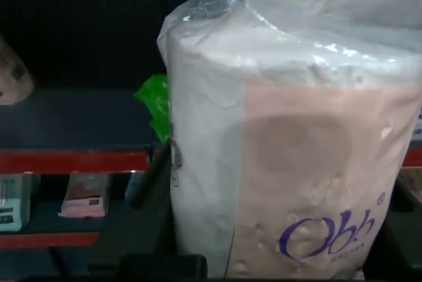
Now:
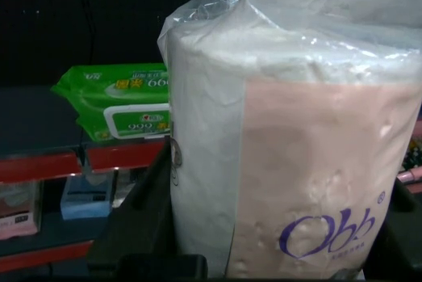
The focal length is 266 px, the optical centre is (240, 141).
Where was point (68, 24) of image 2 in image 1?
[149, 34]
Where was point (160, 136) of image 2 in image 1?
hidden
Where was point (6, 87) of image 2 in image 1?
[97, 89]
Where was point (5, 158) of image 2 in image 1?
[91, 151]
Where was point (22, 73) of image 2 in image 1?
[109, 77]
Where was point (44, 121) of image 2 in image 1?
[123, 121]
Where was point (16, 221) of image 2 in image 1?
[90, 204]
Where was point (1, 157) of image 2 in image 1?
[88, 150]
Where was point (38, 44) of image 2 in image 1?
[124, 52]
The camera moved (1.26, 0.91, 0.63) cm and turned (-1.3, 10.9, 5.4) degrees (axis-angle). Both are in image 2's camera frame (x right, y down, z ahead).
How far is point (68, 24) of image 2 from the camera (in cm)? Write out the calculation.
Match in image 1: (149, 34)
Lens distortion: small
With the camera's turn undone = (149, 34) rotated by (1.3, -10.9, -5.4) degrees = (75, 29)
Parallax in x = 75 - 68 = 7 px, too small to triangulate
Estimated depth ≈ 51.5 cm
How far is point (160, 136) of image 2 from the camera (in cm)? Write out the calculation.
Match in image 1: hidden, so can't triangulate
Estimated depth ≈ 38.8 cm
